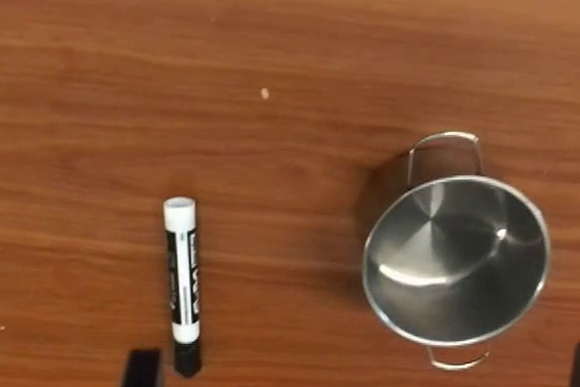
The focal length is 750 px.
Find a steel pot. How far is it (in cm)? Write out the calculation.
Pixel: (455, 259)
Edges: (382, 174), (511, 325)
Apparent size = √((511 − 382)² + (325 − 174)²) = 199 px
Physical size ≈ 10.6 cm
Distance = focal length × physical size ÷ apparent size = 750 × 10.6 ÷ 199 = 39.9 cm
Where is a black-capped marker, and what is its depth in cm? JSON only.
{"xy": [184, 275], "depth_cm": 44.0}
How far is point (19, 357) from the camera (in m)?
0.496
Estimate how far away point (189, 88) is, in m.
0.411
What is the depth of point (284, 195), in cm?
43.6
